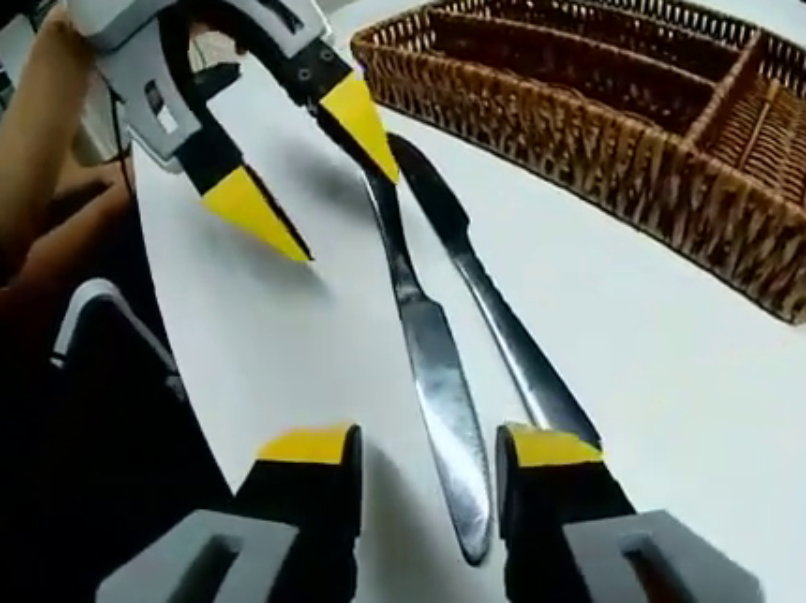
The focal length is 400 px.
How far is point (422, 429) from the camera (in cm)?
13.5
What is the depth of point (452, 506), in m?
0.115
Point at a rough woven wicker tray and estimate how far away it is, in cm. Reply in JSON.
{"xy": [709, 132], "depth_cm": 14.9}
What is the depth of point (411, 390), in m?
0.146
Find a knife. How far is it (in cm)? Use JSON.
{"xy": [447, 403], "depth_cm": 14.0}
